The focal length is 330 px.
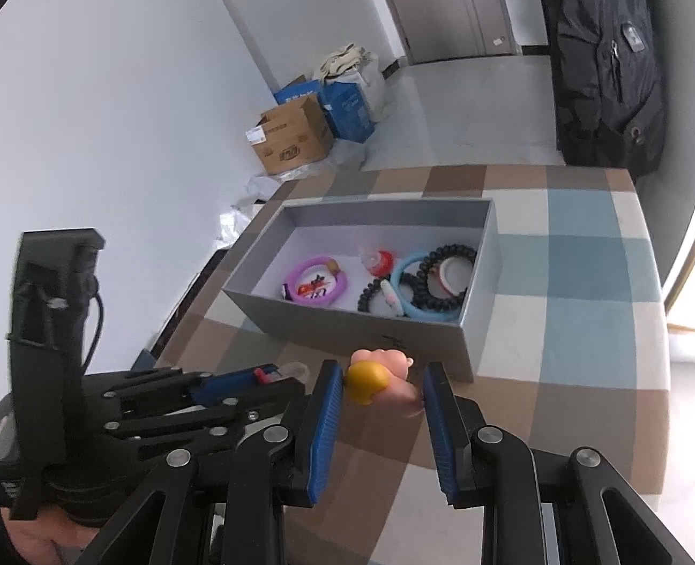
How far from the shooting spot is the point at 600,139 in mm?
322

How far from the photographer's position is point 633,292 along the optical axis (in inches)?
6.35

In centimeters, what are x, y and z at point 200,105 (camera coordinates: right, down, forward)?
(-55.4, -63.8, 100.1)

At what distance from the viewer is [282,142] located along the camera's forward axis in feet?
3.726

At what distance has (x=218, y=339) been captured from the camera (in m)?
0.303

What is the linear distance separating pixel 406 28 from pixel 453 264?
2.545m

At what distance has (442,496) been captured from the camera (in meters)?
0.145

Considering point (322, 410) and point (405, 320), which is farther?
point (405, 320)

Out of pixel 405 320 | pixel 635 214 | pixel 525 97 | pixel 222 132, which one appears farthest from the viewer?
pixel 525 97

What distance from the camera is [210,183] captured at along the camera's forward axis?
110.9 centimetres

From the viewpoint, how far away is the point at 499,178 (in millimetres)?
293

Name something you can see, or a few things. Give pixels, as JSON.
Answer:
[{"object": "pink-and-yellow ring", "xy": [380, 379]}]

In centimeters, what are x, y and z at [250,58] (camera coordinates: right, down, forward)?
(-43.4, -93.2, 111.4)

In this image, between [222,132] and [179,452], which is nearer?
[179,452]

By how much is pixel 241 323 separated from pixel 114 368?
0.904 m

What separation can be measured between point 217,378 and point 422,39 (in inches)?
103.62

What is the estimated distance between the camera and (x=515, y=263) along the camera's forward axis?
0.223 meters
